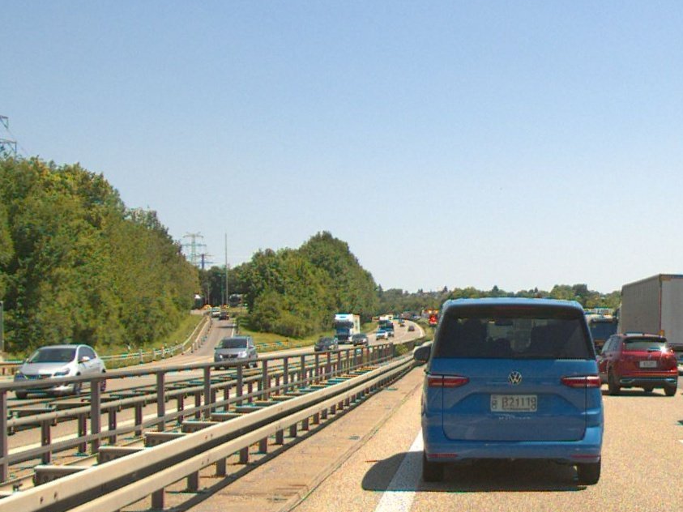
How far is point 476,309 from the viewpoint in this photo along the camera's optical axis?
42.2 ft

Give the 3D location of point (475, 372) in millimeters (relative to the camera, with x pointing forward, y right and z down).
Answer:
(12677, 1311, 1081)

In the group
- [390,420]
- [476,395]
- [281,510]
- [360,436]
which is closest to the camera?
[281,510]

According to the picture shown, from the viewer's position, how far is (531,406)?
12.6 meters

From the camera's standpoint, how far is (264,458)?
49.9 ft

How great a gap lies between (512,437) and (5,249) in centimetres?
6249

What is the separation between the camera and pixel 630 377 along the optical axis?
111ft

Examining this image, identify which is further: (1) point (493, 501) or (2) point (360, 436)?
(2) point (360, 436)

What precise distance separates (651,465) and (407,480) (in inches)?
130

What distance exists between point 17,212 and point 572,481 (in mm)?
72961

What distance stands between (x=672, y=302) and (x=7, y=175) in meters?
45.6

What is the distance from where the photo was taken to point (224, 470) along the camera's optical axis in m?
13.2

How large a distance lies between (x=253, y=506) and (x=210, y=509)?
1.50 ft

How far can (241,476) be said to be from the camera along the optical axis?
43.2ft

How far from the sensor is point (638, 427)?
2161 centimetres

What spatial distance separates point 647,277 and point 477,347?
44.9 meters

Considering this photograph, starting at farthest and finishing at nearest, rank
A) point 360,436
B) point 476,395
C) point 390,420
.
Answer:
point 390,420 → point 360,436 → point 476,395

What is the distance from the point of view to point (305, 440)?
58.5 feet

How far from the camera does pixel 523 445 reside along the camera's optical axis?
1247 centimetres

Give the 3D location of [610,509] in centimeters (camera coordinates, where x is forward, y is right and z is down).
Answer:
(1126, 236, 212)

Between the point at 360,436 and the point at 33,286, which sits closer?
the point at 360,436

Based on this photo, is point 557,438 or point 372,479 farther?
point 372,479

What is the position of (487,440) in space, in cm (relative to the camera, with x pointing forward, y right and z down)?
(1259, 141, 171)
